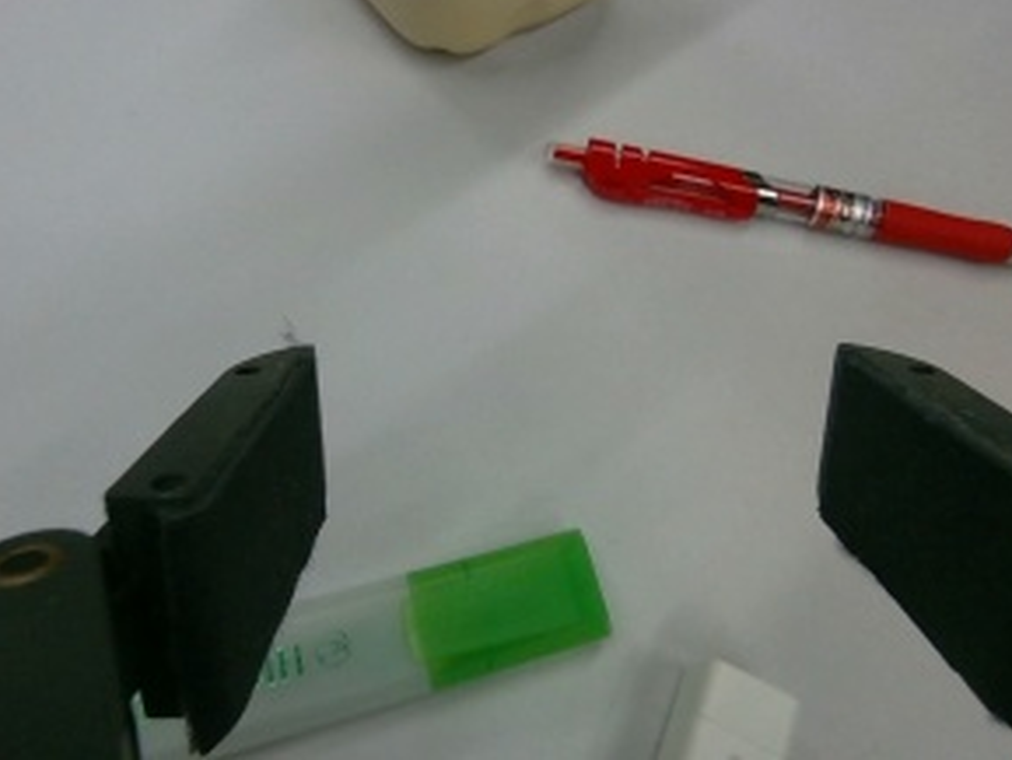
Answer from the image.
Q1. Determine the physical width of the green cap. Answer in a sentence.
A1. I'd estimate 2.2 cm.

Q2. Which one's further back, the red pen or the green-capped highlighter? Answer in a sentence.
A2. The red pen is deeper.

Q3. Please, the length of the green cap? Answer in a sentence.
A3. It comes to about 4.0 cm.

